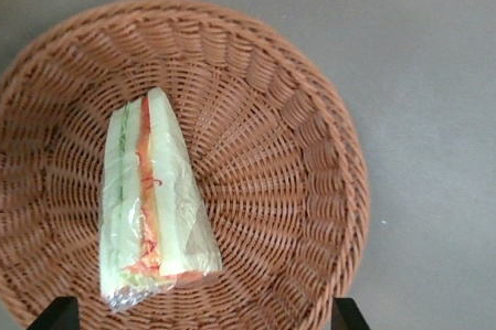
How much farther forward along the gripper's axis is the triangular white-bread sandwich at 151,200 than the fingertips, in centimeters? Approx. 9.9 cm
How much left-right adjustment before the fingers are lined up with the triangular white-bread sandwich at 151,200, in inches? Left 1.6 in
